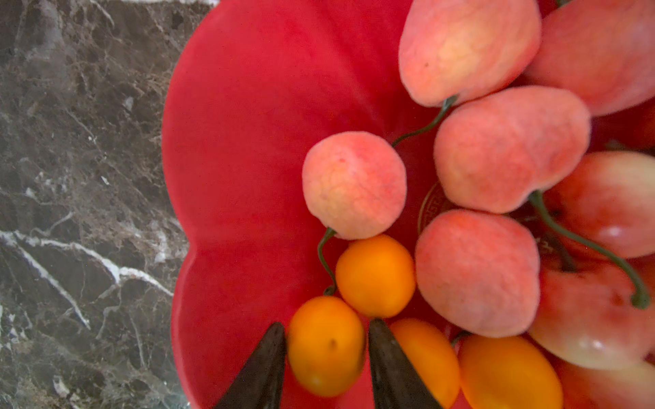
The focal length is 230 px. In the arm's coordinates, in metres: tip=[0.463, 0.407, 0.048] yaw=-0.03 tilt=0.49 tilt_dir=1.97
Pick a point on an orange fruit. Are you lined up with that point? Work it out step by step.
Orange fruit: pixel (326, 347)
Where the gripper would land: (327, 334)
Gap right in the picture ≈ 0.003 m
Gap up in the picture ≈ 0.004 m
Picture right, in the arm's axes = (cos(yaw), sin(yaw)) = (cos(-0.03), sin(-0.03)) = (1.000, -0.030)
Picture up, in the arm's axes = (-sin(yaw), cos(yaw)) = (0.030, 1.000)
Move = gap right × picture right + gap up × picture up = 0.003 × (1.000, -0.030) + 0.004 × (0.030, 1.000) = (0.003, 0.004) m
Goal = tip + move = (0.463, 0.407) + (0.003, 0.004) = (0.466, 0.411) m
Distance to move = √(0.003² + 0.004²) = 0.005 m
Lined up (within 0.02 m)? 0.005 < 0.02, so yes
